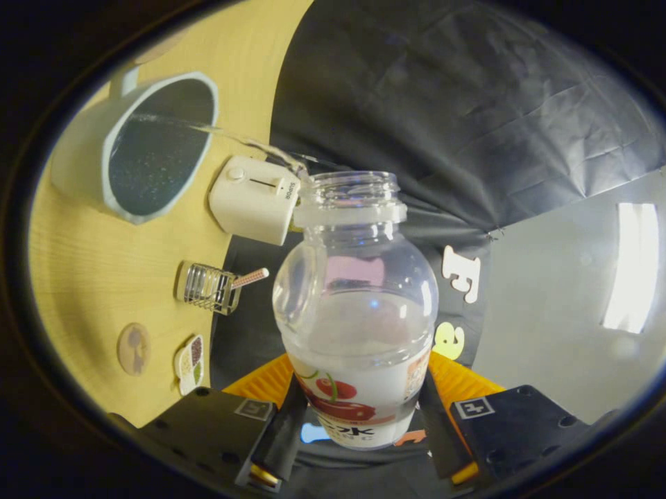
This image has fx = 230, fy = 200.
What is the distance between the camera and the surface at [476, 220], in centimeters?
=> 119.5 centimeters
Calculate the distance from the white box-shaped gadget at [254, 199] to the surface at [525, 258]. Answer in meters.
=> 1.654 meters
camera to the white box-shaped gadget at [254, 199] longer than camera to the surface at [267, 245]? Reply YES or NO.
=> NO
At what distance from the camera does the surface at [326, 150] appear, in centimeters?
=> 86.0 centimeters
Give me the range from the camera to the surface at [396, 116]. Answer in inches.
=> 24.9 inches
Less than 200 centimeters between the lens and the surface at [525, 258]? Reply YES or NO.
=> YES
